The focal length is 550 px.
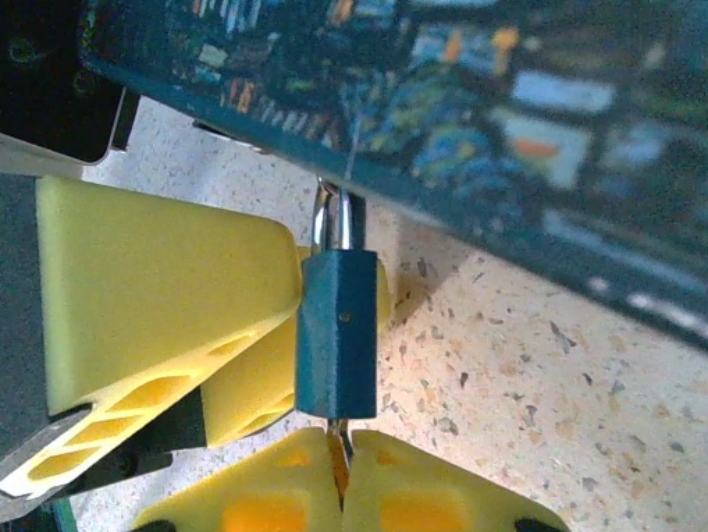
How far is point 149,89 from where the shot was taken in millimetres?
103

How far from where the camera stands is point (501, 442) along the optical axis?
0.385ft

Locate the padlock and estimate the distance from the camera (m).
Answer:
[337,336], 0.076 m

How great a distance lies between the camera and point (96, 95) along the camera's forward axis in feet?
0.49

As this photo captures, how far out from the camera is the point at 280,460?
7.9cm

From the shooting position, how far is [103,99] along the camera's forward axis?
153mm

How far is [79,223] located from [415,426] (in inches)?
3.66

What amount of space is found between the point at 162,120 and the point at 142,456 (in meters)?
0.21

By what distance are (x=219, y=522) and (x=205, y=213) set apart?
0.143 feet

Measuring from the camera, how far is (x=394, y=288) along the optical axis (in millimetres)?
146

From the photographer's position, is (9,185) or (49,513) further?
(49,513)

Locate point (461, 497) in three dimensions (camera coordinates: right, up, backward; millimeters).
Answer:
(14, -30, -70)

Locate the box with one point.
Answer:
[513, 99]

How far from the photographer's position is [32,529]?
1.266 ft

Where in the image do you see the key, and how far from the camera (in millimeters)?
[337, 444], 84 millimeters

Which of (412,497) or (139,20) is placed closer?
(412,497)

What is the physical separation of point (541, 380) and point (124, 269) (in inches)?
3.24

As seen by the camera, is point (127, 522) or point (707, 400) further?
point (127, 522)

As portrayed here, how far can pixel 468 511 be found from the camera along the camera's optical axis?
6.7cm

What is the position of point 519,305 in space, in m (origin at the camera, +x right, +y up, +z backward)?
(0.035, -0.008, -0.117)
